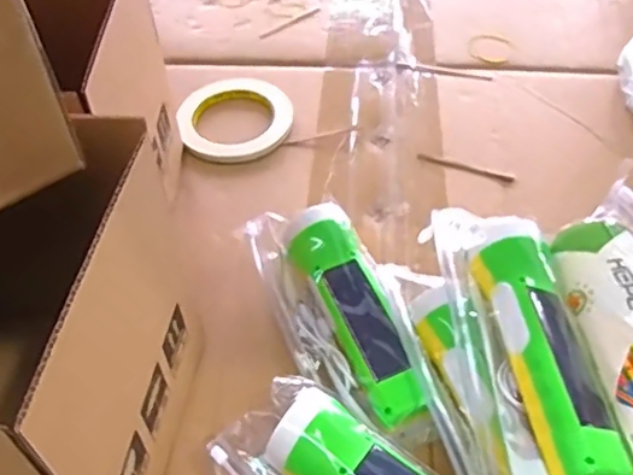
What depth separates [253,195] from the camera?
591 millimetres

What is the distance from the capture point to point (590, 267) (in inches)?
17.01

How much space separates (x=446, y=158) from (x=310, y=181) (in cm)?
12.4

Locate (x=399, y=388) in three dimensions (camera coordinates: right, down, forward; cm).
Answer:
(5.2, 9.5, 42.4)

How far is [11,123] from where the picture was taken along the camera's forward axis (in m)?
0.283

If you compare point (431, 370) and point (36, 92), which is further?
point (431, 370)

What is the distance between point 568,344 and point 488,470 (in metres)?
0.091

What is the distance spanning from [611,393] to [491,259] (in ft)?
0.351

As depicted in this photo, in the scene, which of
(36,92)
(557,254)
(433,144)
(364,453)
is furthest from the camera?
(433,144)

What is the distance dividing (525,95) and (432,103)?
9.4 cm

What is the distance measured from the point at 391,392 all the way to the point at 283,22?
0.486 metres

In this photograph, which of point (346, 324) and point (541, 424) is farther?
point (346, 324)

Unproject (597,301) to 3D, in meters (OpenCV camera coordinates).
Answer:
(0.171, 0.039, 0.416)

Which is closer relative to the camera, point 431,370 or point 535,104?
point 431,370

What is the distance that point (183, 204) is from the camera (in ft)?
1.885

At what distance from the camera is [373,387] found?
0.430 metres

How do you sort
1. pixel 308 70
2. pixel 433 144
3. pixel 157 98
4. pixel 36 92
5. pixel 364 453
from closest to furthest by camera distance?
1. pixel 36 92
2. pixel 364 453
3. pixel 157 98
4. pixel 433 144
5. pixel 308 70

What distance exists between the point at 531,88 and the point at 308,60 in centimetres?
23.1

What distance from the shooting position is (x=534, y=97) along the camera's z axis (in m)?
0.670

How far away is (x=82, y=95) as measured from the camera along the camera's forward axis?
37.1 cm

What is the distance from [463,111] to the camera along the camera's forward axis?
650 mm

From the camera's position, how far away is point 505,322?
420mm

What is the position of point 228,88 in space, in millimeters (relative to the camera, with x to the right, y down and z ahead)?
(-90, -153, 686)
